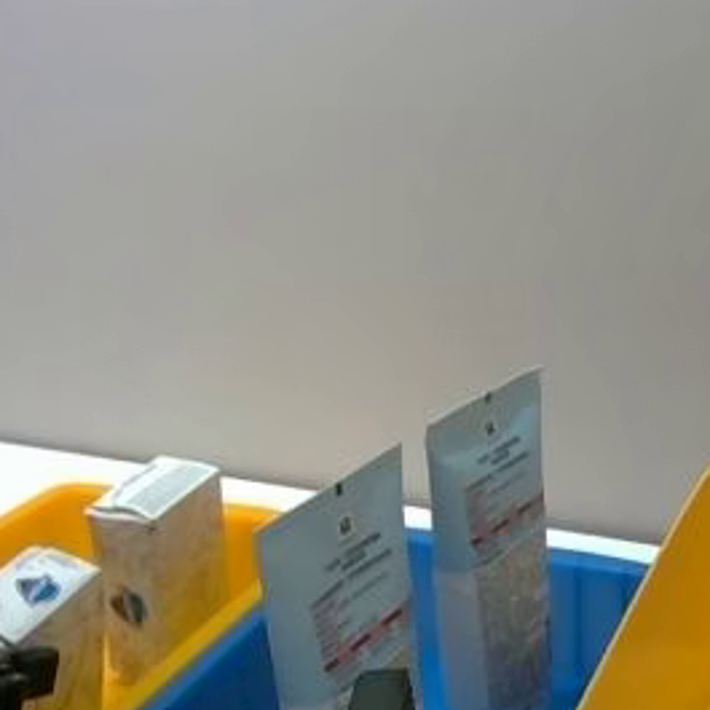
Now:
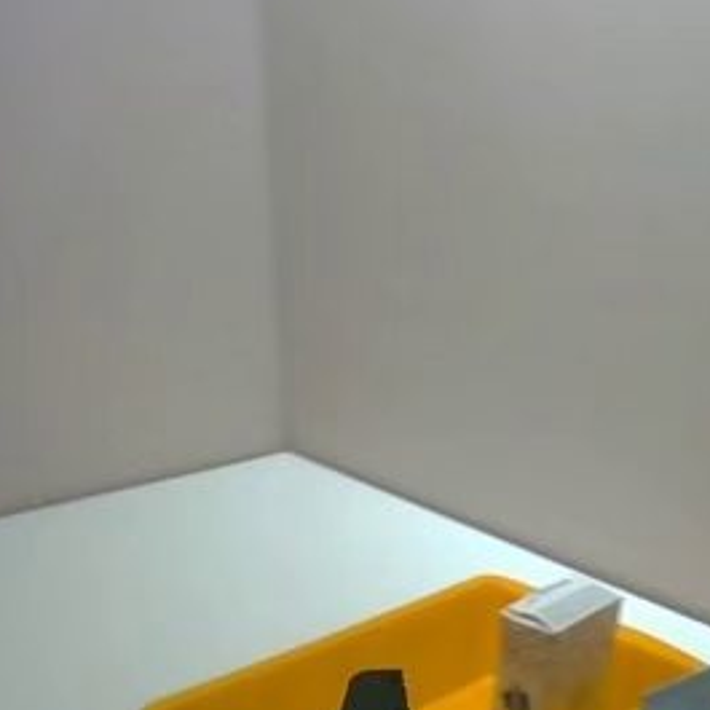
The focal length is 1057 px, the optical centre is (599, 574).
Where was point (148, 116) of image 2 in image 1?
out of view
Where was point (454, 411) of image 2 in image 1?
out of view
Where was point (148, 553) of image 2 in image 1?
out of view
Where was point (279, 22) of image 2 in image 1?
out of view
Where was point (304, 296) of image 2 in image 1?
out of view
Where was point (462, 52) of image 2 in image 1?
out of view
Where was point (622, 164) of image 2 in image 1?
out of view
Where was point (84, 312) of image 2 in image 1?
out of view
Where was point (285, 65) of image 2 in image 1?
out of view
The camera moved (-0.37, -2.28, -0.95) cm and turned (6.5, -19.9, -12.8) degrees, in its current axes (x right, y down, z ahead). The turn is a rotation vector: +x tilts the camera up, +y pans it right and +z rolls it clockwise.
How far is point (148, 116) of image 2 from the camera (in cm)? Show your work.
In image 1: out of view, so can't triangulate
Depth ≈ 88.5 cm
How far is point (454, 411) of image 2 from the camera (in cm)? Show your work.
In image 1: out of view, so can't triangulate
Depth ≈ 91.0 cm
